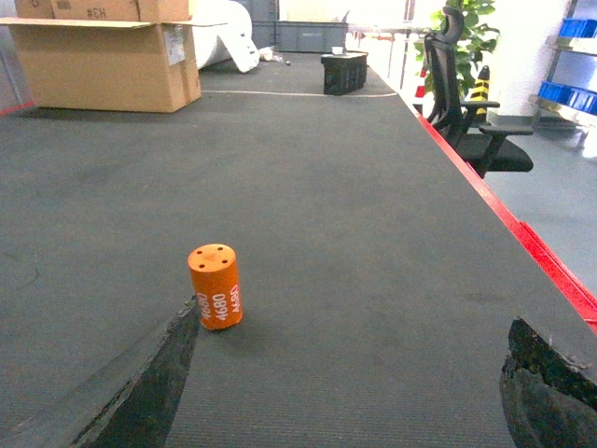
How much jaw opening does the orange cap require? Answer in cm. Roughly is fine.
4 cm
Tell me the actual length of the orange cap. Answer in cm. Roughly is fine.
9 cm
